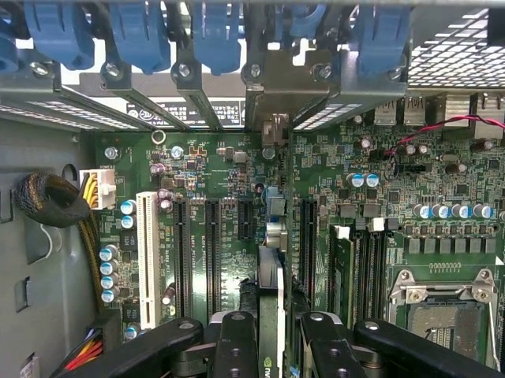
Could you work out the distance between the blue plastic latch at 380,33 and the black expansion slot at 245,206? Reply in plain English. ~13.7 cm
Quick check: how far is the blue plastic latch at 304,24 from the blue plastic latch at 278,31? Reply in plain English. Just about 0.8 cm.
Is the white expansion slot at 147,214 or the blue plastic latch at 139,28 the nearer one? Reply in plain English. The blue plastic latch is the nearer one.
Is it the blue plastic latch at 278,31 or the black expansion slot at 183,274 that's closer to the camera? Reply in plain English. The blue plastic latch.
